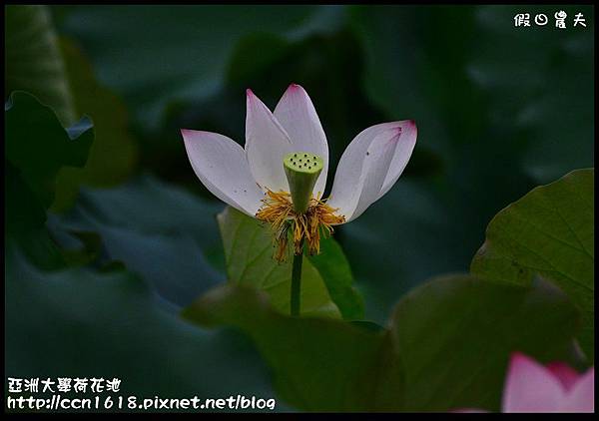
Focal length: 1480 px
Report the point-to-point distance between the point at (x=56, y=145) and the pink-tipped petal near (x=303, y=127).
[1] 6in
[2] 8in
2
Camera-to-point at (x=26, y=274) range?
[1] 22in
[2] 40in
2
Could you estimate how far the lotus flower near (x=302, y=158) is from the camera?
[1] 21in
[2] 10in
[3] 44in
[4] 94in
3
